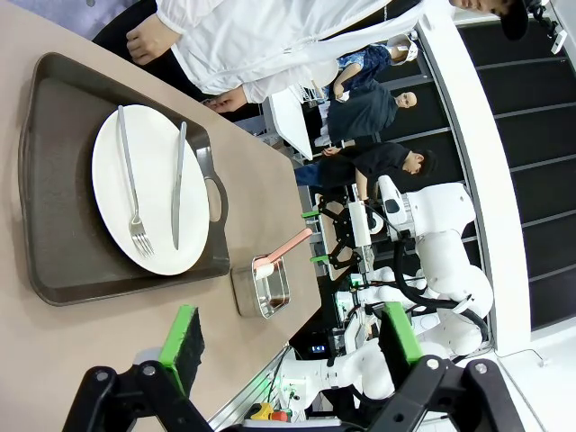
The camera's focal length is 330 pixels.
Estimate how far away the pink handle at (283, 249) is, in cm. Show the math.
Physical span ≈ 10.6 cm
Edge pixels: (269, 260), (310, 230)
Span in the image = √((310 - 269)² + (260 - 230)²) = 51 px
Distance from the camera = focal length × physical span / span in the image = 330 × 10.6 / 51 = 68.6 cm
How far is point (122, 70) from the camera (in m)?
0.432
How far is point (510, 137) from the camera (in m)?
2.864
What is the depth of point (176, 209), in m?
0.489
